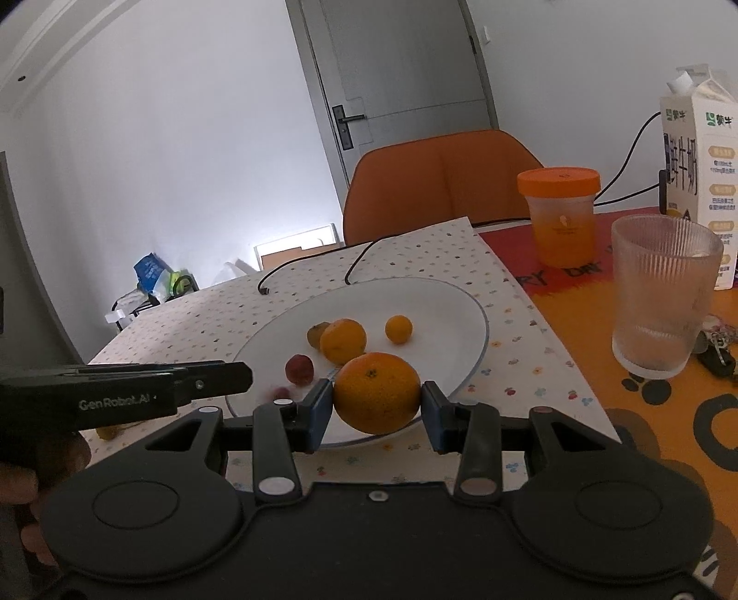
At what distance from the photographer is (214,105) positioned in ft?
4.806

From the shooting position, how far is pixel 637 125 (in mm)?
578

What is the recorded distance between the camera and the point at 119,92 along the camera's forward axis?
1346mm

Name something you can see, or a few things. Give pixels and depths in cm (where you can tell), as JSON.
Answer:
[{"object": "orange-lidded tub", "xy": [558, 214], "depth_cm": 33.3}, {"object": "ribbed glass", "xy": [662, 295]}, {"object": "milk carton", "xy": [698, 153]}]

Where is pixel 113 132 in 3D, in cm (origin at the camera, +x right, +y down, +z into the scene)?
(-165.2, -107.2, 145.8)

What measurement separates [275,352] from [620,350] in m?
0.290

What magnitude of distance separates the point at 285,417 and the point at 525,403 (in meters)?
0.171

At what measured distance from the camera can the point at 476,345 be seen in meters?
0.223

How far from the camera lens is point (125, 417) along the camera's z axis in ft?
0.333

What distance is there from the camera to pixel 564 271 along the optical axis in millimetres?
357

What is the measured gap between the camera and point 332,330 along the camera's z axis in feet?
0.910

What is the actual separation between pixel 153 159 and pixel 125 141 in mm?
274

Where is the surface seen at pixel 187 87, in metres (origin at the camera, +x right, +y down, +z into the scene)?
(-1.056, -1.195, 1.404)

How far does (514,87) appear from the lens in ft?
3.851

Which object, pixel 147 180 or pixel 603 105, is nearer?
pixel 603 105

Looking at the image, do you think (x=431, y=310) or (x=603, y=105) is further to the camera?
(x=603, y=105)

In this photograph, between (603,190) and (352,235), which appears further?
(603,190)

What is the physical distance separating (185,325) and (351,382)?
1.493 feet
